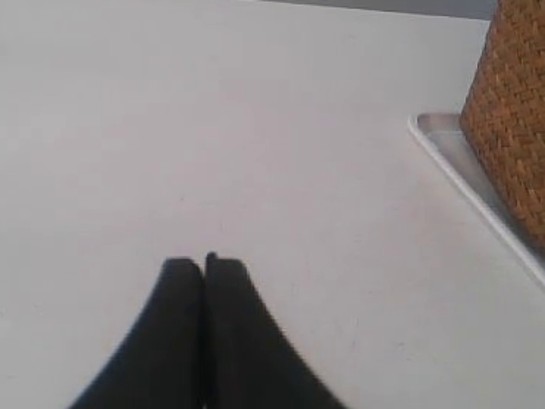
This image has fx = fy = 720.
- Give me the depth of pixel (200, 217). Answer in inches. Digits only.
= 16.9
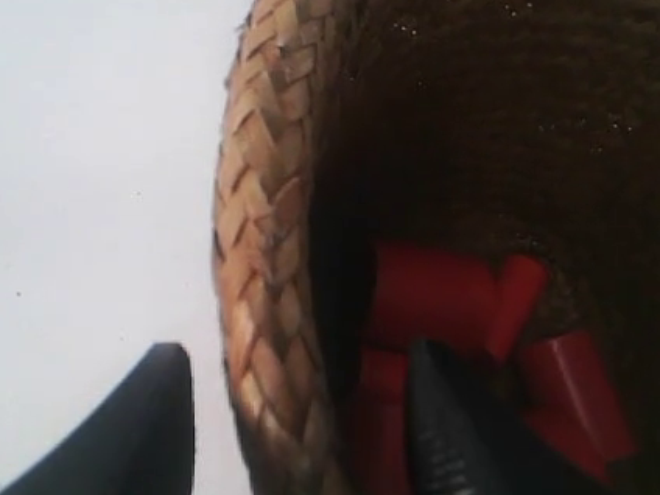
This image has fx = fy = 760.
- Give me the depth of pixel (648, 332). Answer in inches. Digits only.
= 14.1
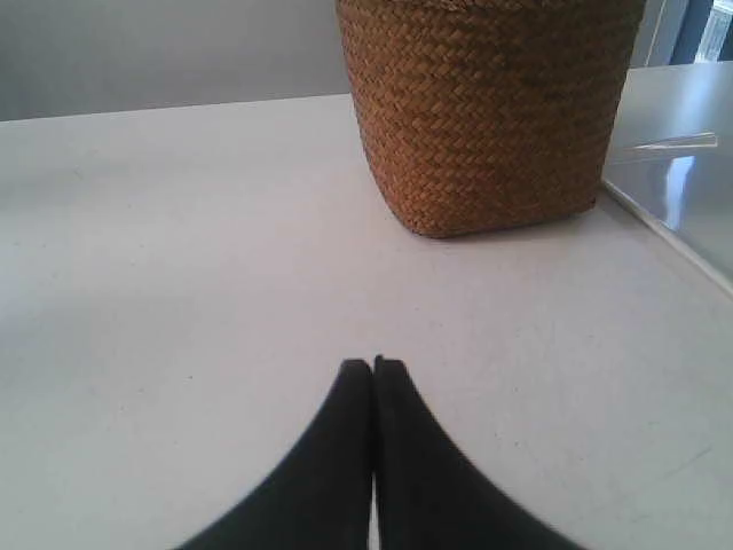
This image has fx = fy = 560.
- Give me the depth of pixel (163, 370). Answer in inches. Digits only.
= 13.0
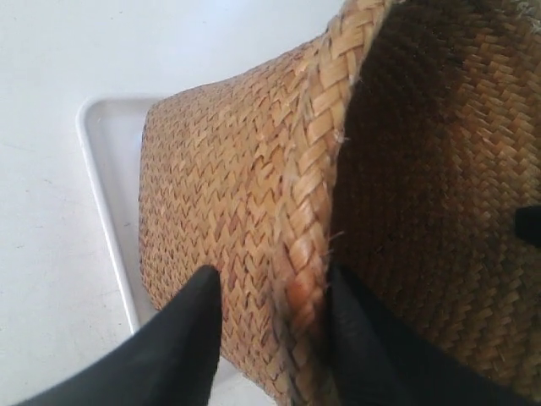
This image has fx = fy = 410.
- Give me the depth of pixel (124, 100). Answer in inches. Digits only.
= 14.9
